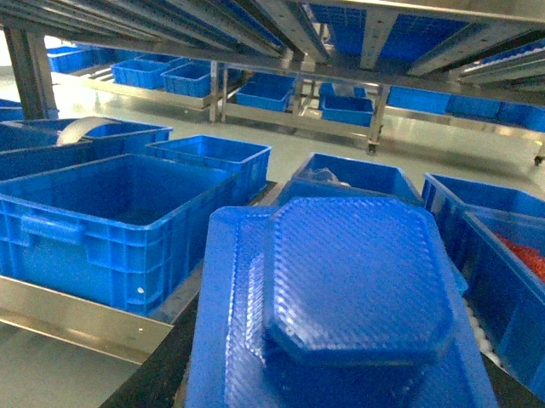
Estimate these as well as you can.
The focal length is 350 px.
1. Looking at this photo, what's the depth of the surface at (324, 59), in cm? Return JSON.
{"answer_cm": 108.4}
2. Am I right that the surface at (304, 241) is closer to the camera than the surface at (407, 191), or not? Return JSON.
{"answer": true}
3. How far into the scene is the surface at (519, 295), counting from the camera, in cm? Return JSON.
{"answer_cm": 54.7}
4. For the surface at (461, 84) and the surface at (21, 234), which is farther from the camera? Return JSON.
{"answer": "surface at (461, 84)"}
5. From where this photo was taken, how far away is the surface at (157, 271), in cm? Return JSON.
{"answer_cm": 55.6}
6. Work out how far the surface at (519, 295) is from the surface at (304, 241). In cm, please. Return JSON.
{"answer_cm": 62.3}
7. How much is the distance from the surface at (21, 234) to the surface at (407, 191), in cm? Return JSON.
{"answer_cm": 94.1}
